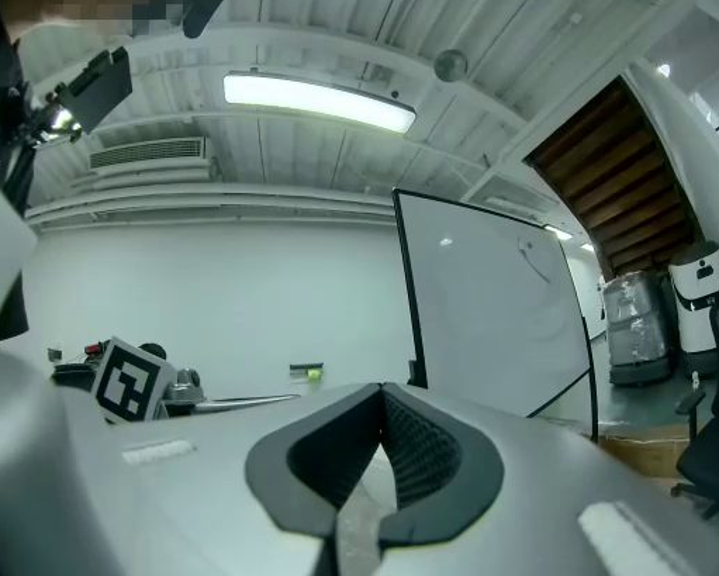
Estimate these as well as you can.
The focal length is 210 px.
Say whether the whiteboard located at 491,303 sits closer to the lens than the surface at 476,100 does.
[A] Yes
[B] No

A

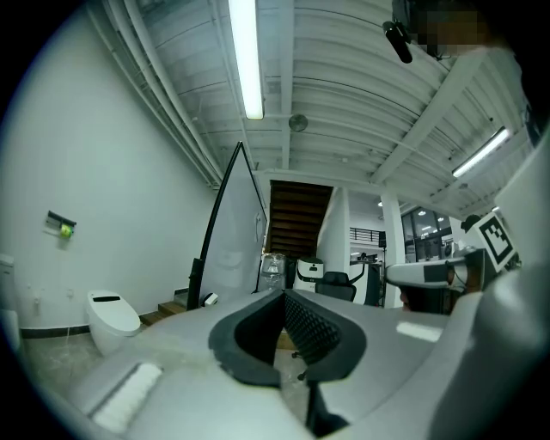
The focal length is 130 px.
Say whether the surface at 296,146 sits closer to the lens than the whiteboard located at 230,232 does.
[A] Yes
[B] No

B

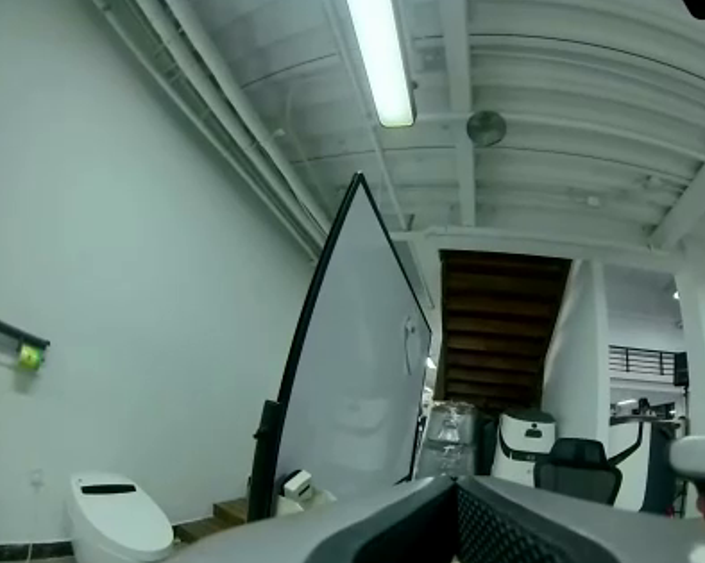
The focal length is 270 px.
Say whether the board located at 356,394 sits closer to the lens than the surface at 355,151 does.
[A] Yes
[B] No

A

